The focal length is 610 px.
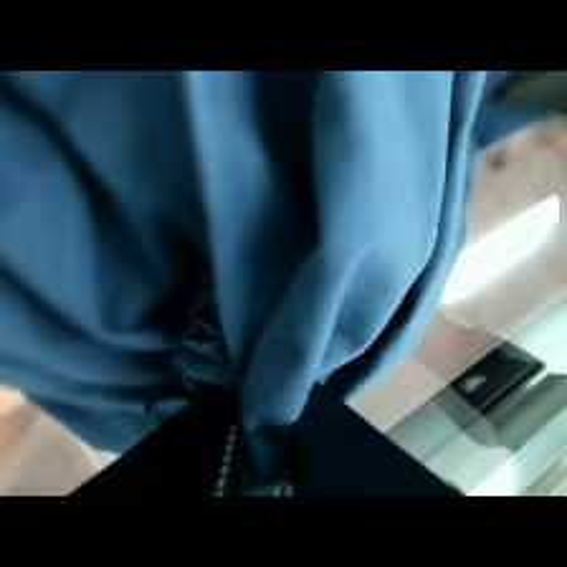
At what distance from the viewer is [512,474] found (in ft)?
1.335

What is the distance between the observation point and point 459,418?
38.8 cm

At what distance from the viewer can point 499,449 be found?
405 millimetres

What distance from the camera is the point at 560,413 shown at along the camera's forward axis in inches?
16.44

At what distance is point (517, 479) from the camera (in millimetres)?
413

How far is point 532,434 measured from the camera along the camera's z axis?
1.342 feet

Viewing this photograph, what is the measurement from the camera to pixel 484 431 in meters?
0.403
